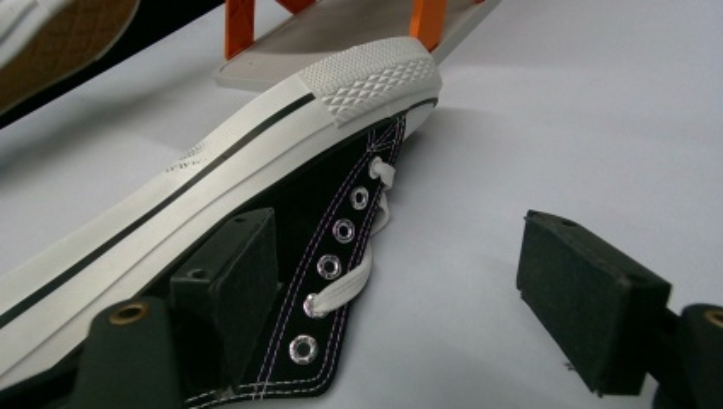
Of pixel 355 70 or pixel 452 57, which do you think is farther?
pixel 452 57

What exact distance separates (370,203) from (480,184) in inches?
2.21

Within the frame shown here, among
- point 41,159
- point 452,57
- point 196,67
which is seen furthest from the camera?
point 196,67

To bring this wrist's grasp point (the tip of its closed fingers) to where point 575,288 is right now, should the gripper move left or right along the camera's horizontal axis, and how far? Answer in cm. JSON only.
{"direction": "right", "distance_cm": 3.7}

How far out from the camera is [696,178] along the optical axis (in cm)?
14.8

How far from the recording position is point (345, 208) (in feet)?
0.513

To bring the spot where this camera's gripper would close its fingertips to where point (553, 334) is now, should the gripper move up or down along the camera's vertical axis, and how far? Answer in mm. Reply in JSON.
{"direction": "down", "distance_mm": 23}

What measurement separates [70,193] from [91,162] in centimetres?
4.5

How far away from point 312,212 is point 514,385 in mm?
93

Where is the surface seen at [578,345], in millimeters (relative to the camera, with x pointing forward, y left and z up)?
(78, -46, -30)

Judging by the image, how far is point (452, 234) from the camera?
0.165m

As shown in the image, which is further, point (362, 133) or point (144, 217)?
point (362, 133)

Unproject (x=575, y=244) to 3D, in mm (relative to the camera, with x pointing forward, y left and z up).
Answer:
(80, -47, -8)

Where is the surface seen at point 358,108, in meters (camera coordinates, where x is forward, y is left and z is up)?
(0.147, 0.000, 0.039)

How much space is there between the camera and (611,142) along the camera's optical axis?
0.572ft

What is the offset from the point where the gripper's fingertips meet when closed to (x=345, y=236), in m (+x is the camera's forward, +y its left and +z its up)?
(0.043, 0.015, -0.004)

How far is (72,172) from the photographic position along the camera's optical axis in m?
0.339

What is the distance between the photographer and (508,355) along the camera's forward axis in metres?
0.123

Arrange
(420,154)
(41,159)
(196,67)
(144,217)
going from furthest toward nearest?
(196,67) > (41,159) > (420,154) > (144,217)

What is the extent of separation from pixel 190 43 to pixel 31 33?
0.273 meters

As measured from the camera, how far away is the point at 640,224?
0.464ft

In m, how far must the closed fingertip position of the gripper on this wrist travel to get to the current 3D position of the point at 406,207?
0.074

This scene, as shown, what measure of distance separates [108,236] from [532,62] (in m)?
0.253

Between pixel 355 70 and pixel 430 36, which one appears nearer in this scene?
pixel 355 70

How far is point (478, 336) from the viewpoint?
13.1 cm

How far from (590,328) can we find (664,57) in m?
0.211

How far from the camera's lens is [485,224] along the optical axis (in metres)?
0.163
